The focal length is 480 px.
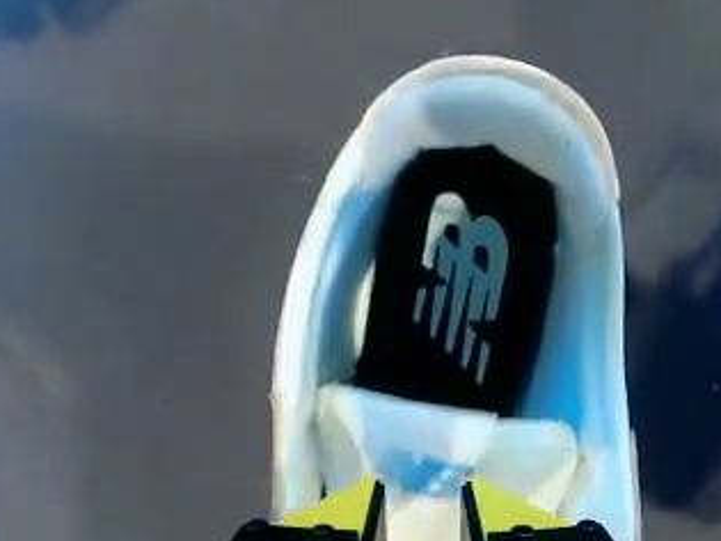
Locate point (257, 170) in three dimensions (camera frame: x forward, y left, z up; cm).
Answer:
(20.5, 4.5, 4.3)

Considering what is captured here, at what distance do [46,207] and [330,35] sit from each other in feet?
0.569

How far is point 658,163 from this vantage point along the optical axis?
0.591 ft

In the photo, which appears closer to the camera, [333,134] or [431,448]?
[431,448]

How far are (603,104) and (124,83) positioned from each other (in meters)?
0.229

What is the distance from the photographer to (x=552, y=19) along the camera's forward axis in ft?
0.604

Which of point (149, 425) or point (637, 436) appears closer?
point (637, 436)

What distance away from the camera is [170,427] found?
0.216 m

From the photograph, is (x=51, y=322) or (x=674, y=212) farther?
(x=51, y=322)

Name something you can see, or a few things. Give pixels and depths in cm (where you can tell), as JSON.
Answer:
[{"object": "shoe tongue", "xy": [401, 429], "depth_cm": 10.6}, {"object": "black insole", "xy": [458, 276]}]

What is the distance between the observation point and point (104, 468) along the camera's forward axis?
0.737 feet

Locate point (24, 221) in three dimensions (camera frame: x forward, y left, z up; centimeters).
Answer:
(22.6, 19.4, 3.1)

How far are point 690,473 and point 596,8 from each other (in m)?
0.231

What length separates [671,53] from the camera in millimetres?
176

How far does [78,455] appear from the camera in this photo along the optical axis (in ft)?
0.745

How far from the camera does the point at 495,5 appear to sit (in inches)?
7.38

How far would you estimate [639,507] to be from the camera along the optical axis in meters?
0.186

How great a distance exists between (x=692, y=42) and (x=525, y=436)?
0.206 meters
